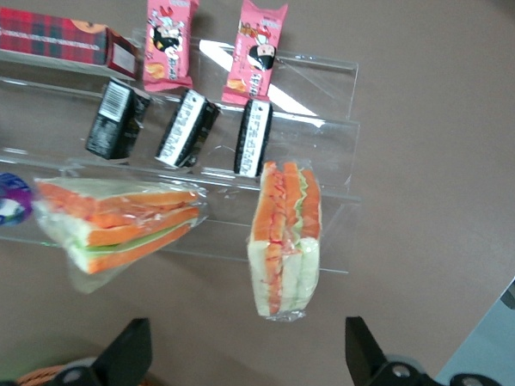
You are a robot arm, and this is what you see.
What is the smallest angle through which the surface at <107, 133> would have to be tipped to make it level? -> approximately 4°
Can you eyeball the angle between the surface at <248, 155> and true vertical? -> approximately 88°
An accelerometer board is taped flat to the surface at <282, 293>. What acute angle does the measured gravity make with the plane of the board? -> approximately 46°
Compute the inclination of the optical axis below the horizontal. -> approximately 84°
